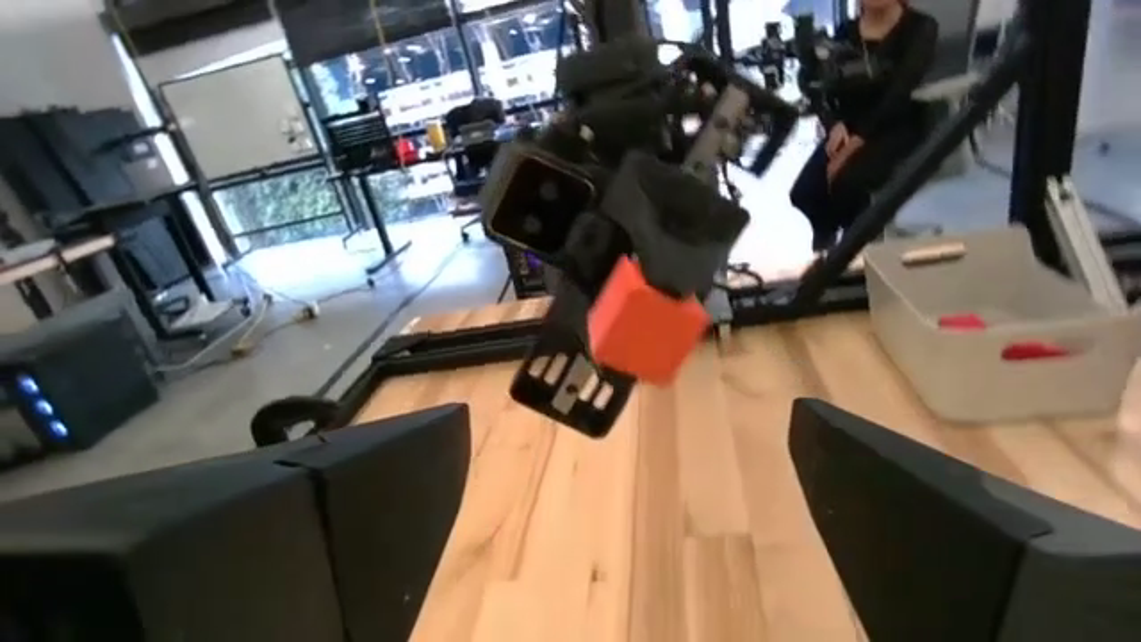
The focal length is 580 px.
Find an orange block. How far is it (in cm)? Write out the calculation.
Location: (648, 327)
Endpoints: (620, 369), (663, 295)
Span in the image = sqrt((663 - 620)^2 + (369 - 295)^2) = 86 px
True span: about 3.1 cm
Depth = focal length * true span / span in the image = 580 * 3.1 / 86 = 20.9 cm
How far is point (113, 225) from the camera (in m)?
3.509
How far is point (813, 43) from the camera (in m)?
1.827
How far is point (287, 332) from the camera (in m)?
3.554
